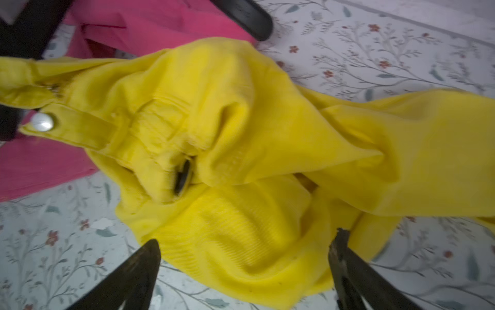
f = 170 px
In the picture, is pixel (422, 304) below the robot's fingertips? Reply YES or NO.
YES.
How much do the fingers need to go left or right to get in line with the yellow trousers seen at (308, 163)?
For the yellow trousers seen at (308, 163): 6.3cm right.
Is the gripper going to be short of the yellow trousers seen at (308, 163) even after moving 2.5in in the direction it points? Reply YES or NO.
YES.
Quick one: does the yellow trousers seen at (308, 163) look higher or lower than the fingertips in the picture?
The yellow trousers seen at (308, 163) is higher in the picture.
